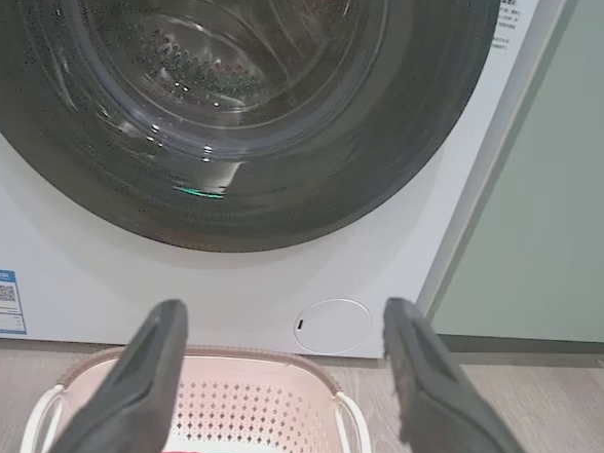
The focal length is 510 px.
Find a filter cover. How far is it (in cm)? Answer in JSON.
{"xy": [335, 326], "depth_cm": 72.0}
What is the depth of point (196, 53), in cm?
51.0
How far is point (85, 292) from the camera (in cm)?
63.6
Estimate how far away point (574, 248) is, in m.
0.687
